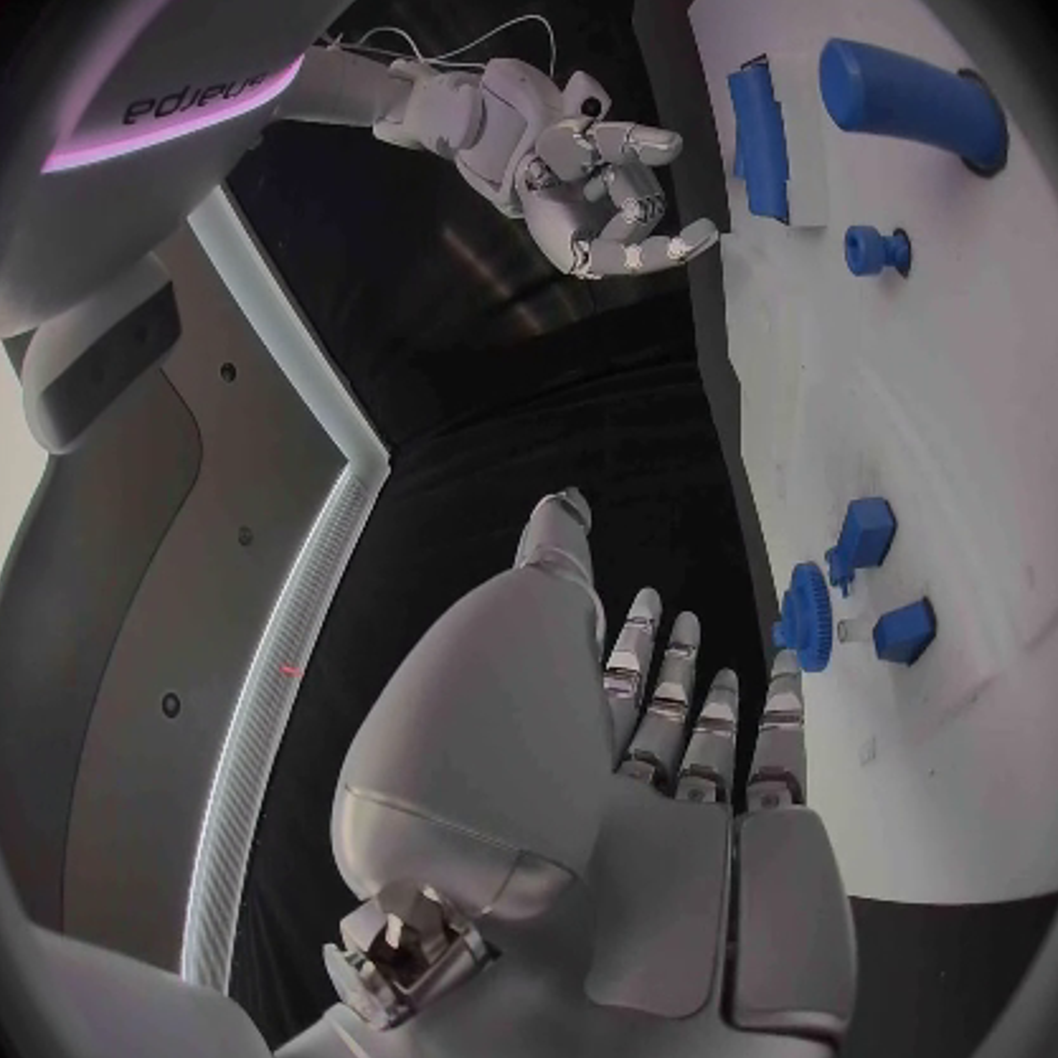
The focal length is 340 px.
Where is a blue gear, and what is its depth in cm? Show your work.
Pixel: (803, 627)
Opposite edges: (803, 564), (803, 668)
Apparent size = 668 - 564 = 104 px
Actual size: about 5.6 cm
Distance = focal length * actual size / apparent size = 340 * 5.6 / 104 = 18.3 cm
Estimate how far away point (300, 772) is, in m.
0.857
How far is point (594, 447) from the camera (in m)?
1.016
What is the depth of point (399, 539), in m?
1.244
